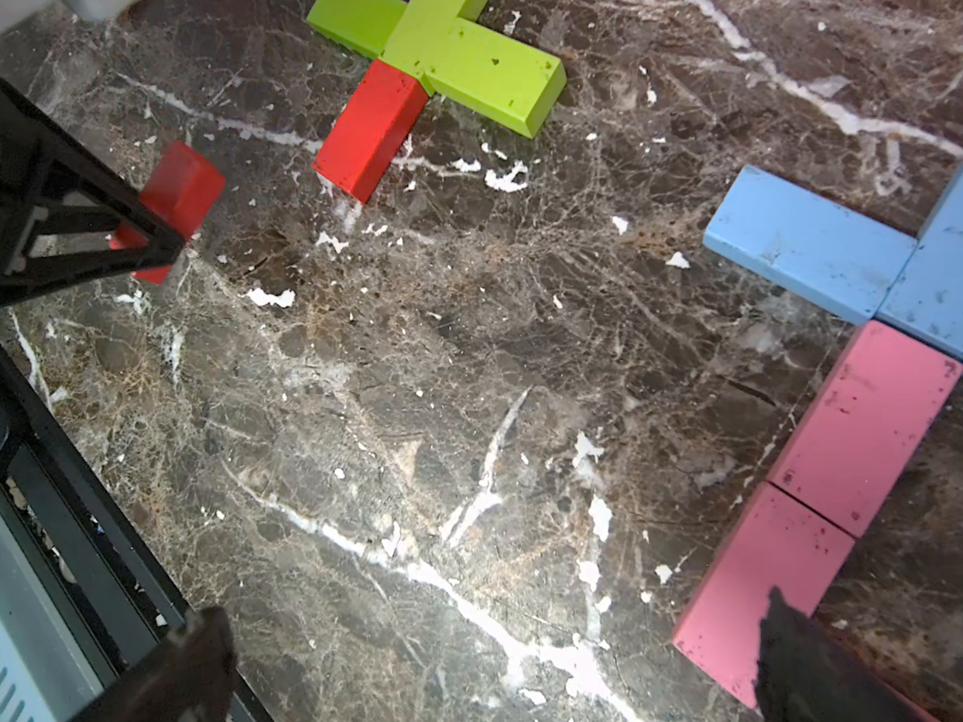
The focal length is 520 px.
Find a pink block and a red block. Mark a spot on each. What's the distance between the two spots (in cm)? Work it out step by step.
Pink block: at (862, 429), depth ≈ 16.8 cm
Red block: at (387, 103), depth ≈ 25.4 cm
Difference in the image plane ≈ 21.6 cm
Depth difference = 25.4 - 16.8 = 8.6 cm
Total distance = √(difference in the image plane² + depth difference²) = √(21.6² + 8.6²) = 23.2 cm
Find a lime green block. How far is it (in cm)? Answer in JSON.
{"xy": [356, 16], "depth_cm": 27.1}
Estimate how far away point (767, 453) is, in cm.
18.8
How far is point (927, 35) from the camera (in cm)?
19.4
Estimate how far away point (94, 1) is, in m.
0.181
